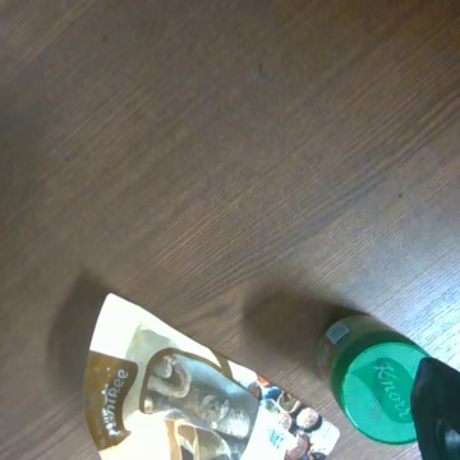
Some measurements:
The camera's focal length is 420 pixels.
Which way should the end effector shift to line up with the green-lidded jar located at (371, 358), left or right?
Right

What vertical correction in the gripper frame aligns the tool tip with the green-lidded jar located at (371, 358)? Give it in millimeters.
Down by 110 mm

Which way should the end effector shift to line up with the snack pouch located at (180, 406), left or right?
Left

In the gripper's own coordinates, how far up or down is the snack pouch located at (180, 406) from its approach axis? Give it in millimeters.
Down by 182 mm

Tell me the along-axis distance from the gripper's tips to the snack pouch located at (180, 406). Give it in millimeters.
Around 158 mm

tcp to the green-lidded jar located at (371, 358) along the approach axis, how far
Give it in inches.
Around 5.1 in

